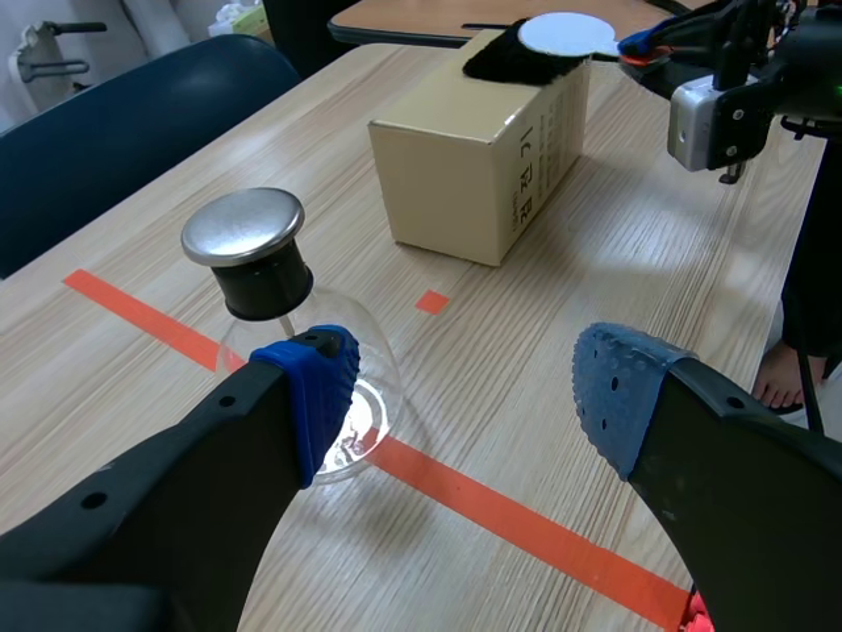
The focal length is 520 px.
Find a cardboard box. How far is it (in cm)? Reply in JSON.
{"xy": [471, 154], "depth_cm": 32.5}
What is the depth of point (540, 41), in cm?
37.4
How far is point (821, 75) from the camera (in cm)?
25.7
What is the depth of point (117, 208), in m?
0.52
